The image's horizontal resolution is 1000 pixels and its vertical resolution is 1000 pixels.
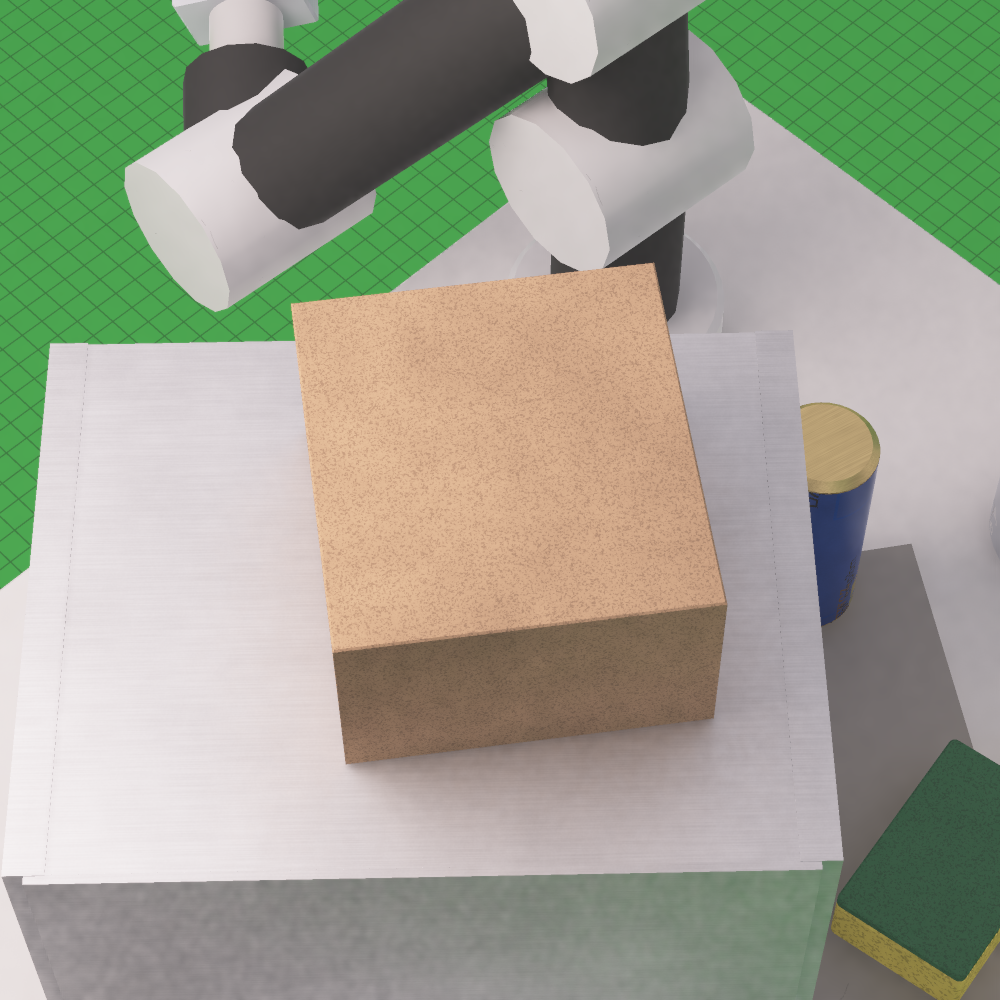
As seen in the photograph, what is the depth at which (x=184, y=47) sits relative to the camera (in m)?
2.76

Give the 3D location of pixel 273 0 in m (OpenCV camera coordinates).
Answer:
(-0.124, -0.273, 1.483)

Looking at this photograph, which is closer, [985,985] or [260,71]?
[985,985]

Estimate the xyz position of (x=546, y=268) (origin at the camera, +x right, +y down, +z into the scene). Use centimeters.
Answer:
(2.5, -12.7, 148.6)

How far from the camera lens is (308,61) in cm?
274.7

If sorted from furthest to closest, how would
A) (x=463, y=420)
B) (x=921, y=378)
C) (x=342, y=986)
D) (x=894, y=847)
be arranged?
1. (x=921, y=378)
2. (x=894, y=847)
3. (x=342, y=986)
4. (x=463, y=420)

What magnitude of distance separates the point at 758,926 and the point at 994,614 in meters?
0.36

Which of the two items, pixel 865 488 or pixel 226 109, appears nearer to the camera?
pixel 865 488

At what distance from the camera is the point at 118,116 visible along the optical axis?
2.71 metres

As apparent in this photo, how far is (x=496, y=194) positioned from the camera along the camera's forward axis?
8.692 ft

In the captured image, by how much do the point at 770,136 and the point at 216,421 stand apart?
20.96 inches

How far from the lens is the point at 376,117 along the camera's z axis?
1340 millimetres

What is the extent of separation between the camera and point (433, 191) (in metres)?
2.65

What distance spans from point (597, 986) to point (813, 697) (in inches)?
6.25

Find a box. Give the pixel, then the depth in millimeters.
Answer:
[508,513], 1033 millimeters

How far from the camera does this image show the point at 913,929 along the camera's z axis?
4.149 feet

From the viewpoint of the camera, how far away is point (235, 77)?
1435mm

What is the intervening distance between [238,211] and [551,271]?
0.17 meters
